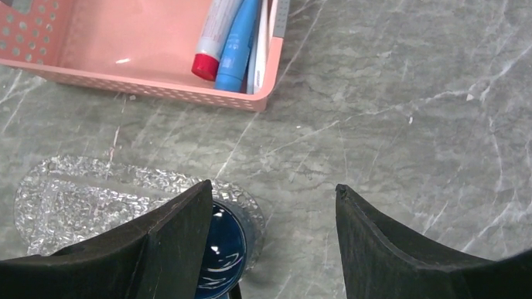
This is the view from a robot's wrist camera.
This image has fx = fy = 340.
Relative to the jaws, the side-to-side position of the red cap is three inches to the left.
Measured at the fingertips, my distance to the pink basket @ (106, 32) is fifteen inches.
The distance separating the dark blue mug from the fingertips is six inches.
